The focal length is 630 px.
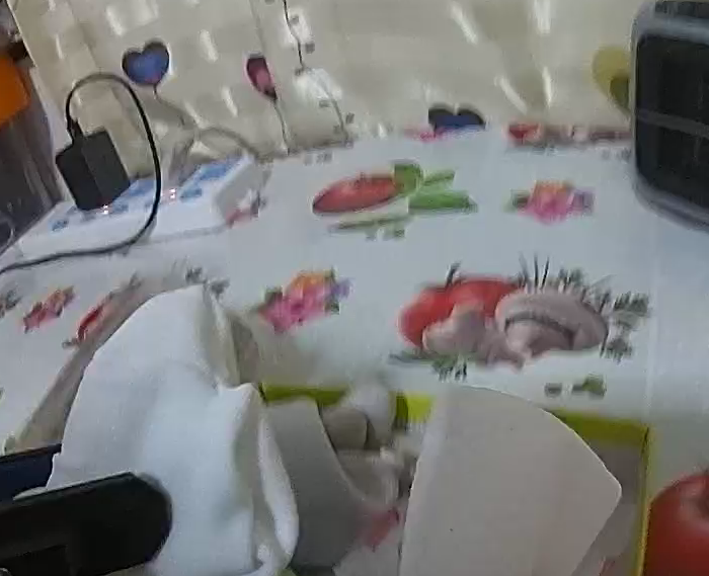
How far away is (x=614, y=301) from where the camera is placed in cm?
28.4

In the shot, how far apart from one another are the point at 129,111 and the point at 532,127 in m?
0.381

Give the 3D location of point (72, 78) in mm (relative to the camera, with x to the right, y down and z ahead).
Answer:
(-308, -245, 610)

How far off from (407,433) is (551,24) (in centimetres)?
34.4

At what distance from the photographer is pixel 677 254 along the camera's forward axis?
0.307 meters

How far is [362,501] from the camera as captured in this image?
17.9 cm

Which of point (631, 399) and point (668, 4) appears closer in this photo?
point (631, 399)

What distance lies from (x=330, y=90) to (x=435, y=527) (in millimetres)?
469

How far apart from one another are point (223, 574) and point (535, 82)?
436 millimetres

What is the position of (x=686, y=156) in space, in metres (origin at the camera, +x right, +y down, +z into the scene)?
(0.175, -0.082, 0.304)

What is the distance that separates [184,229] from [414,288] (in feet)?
0.741

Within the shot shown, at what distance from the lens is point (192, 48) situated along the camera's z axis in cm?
53.3

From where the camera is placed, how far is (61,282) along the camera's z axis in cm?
49.4

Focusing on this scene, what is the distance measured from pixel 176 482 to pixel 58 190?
0.726 metres

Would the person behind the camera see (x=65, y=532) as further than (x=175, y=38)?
No

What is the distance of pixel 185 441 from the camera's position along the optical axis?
0.120 metres

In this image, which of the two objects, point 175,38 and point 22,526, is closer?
point 22,526

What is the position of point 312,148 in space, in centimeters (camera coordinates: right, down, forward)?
(-4.0, -12.9, 56.3)

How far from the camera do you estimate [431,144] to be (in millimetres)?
502

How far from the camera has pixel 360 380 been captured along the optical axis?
280 millimetres

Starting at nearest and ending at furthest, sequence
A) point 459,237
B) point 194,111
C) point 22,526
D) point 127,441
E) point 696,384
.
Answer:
point 22,526 < point 127,441 < point 696,384 < point 459,237 < point 194,111

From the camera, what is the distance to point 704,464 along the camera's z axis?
194mm

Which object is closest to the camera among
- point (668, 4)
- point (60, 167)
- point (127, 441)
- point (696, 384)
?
point (127, 441)
